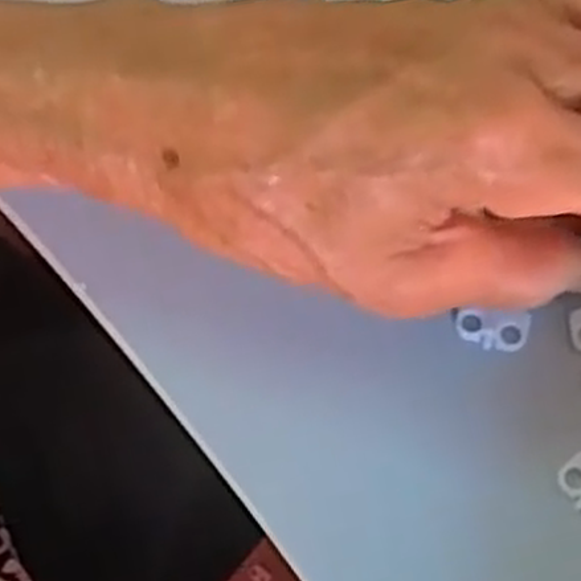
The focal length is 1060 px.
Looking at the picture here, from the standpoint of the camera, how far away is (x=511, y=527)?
250 millimetres

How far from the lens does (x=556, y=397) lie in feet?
0.839

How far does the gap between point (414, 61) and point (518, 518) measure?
11.2 cm

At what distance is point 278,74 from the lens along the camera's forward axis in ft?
0.698

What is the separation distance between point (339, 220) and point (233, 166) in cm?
2.3

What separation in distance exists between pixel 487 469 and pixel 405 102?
9.8 cm

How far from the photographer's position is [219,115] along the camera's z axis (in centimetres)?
21.2

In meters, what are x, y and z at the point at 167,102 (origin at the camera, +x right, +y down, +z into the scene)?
(-0.024, -0.037, 0.218)

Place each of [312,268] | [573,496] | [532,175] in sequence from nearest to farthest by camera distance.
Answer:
[532,175]
[312,268]
[573,496]

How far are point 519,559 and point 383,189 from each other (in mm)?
100

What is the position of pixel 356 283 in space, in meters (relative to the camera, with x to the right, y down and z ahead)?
(0.014, -0.001, 0.226)

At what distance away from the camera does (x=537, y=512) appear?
24.9cm

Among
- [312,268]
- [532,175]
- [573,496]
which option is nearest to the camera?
[532,175]

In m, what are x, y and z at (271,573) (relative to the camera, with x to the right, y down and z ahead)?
(-0.016, 0.250, 0.931)

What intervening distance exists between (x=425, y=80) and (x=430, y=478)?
10.1cm

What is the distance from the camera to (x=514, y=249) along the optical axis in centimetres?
23.3

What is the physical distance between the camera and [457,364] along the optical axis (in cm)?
26.1

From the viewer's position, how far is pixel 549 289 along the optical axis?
240mm

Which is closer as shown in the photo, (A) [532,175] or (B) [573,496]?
(A) [532,175]

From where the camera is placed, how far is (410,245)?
0.223 m

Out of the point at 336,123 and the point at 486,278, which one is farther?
the point at 486,278

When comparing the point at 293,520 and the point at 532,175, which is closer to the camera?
the point at 532,175

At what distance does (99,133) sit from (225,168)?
0.028 metres
